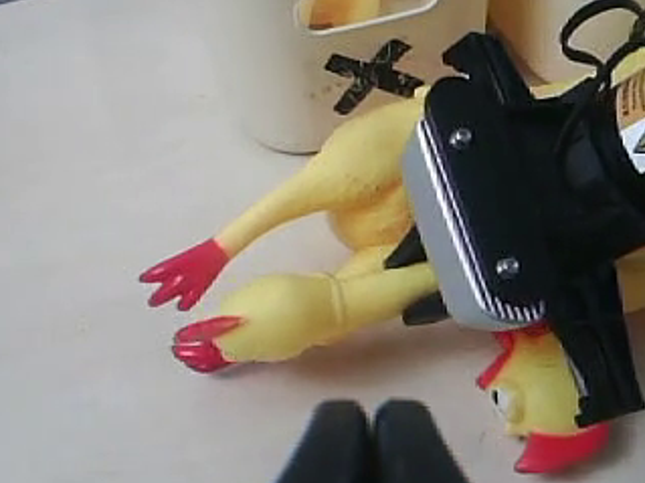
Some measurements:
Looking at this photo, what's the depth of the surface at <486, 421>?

Somewhere near 18.3 inches.

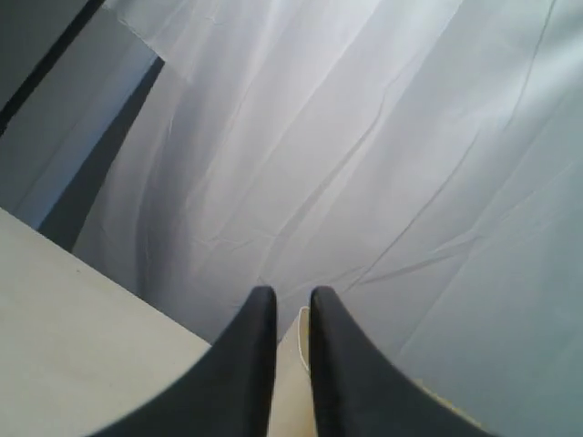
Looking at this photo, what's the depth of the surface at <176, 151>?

Somewhere near 34.6 inches.

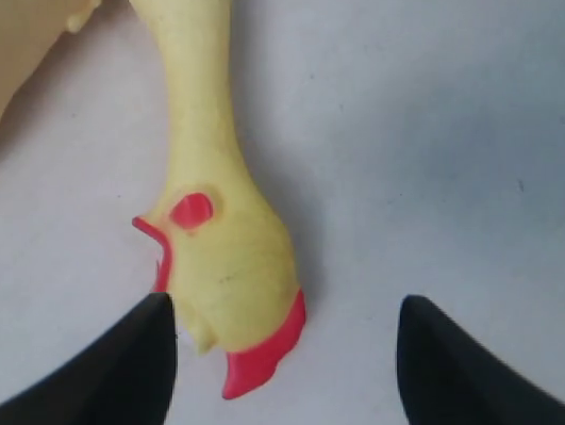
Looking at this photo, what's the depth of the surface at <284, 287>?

Somewhere near 7.4 inches.

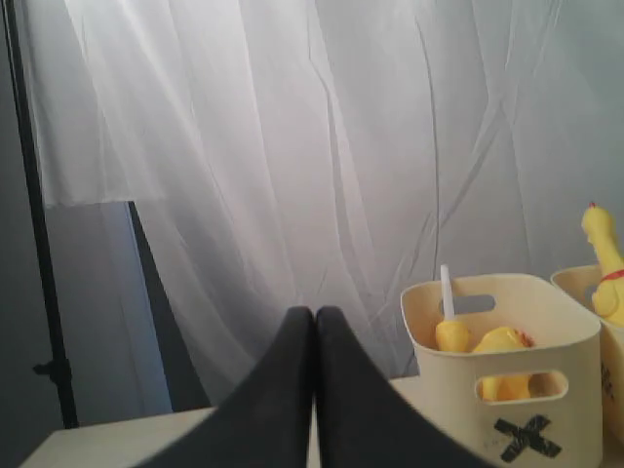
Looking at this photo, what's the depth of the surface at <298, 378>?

Somewhere near 3.3 inches.

